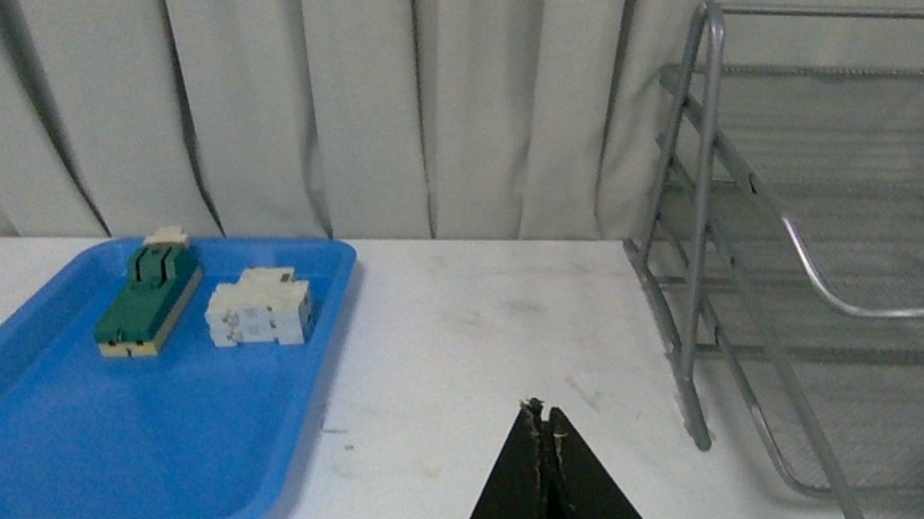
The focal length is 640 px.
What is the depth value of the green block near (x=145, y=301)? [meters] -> 0.538 meters.
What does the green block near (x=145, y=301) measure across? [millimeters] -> 55 millimeters.
